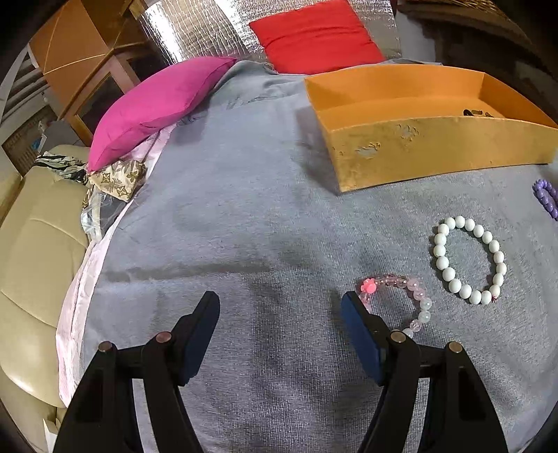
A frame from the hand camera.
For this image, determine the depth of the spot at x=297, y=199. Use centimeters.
19.8 centimeters
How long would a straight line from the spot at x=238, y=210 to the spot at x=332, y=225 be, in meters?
0.100 meters
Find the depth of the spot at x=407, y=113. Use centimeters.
21.9 centimeters
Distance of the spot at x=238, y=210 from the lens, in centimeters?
21.8 centimeters
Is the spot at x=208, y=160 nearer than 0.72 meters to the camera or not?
Yes
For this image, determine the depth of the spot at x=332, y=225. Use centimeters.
16.8 centimeters
